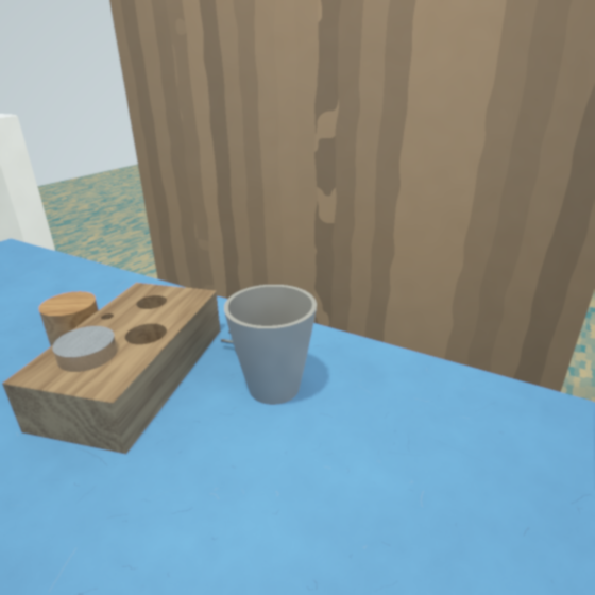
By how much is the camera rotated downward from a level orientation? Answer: Approx. 27°.
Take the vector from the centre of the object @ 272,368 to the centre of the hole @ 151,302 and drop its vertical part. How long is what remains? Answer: Approx. 0.155m.
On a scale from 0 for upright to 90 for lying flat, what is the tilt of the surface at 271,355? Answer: Approx. 10°.
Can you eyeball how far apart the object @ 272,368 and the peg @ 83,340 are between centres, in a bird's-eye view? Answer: Approx. 0.162m.
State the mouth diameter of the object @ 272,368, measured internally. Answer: Approx. 0.073m.
